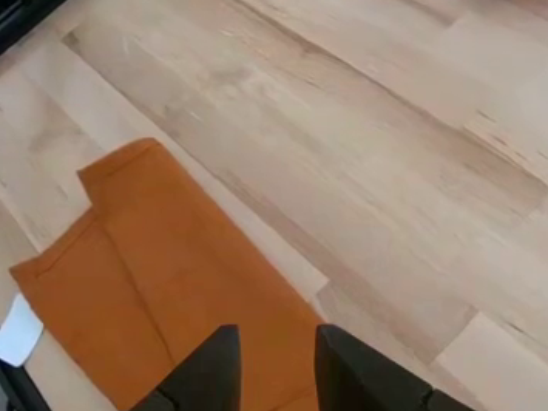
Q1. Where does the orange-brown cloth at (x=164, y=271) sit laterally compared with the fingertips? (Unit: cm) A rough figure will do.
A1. It's 6 centimetres left.

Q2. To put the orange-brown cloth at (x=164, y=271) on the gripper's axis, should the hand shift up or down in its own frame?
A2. The gripper should go down.

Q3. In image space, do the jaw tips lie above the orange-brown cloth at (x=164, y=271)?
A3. No.

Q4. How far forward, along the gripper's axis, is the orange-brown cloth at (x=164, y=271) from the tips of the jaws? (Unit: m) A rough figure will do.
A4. 0.23 metres forward.

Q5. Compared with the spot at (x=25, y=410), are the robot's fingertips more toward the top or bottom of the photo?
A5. The robot's fingertips are nearer the top of the photo than the spot at (x=25, y=410).

